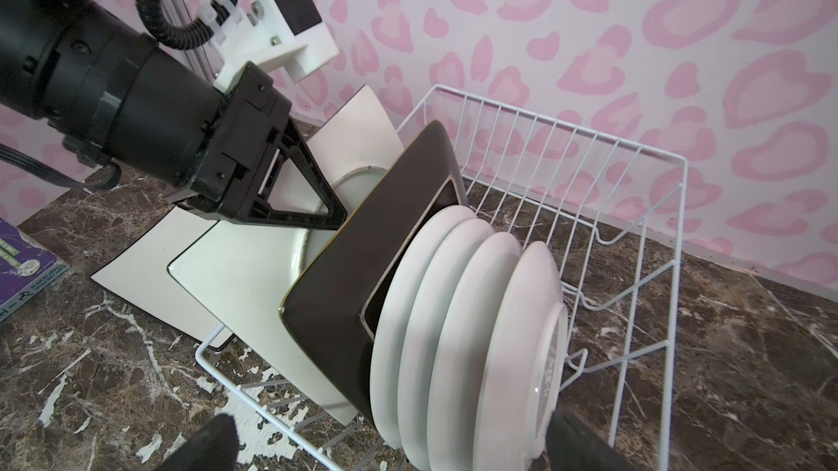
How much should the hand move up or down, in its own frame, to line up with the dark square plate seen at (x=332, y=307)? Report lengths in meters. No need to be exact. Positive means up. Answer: -0.02
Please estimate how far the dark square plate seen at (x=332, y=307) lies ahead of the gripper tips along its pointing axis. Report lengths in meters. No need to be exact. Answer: 0.09
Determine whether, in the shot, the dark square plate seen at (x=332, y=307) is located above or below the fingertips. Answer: above
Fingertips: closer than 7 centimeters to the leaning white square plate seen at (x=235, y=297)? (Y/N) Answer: N
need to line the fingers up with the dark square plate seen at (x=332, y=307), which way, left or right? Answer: left
